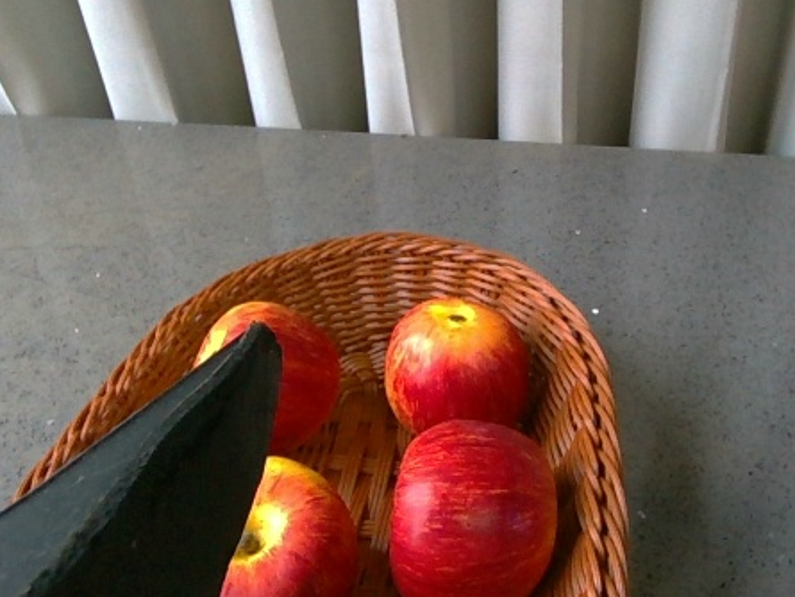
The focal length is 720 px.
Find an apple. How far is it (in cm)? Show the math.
Pixel: (476, 494)
Endpoints: (390, 518), (556, 518)
Size in the image = 556 - 390 = 166 px
Real size: about 6.2 cm
Distance from the camera = focal length * real size / size in the image = 720 * 6.2 / 166 = 26.9 cm
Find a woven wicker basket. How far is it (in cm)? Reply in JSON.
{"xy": [352, 283], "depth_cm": 42.9}
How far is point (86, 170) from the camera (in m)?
0.664
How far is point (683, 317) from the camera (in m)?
0.480
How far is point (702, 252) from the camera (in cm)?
54.3
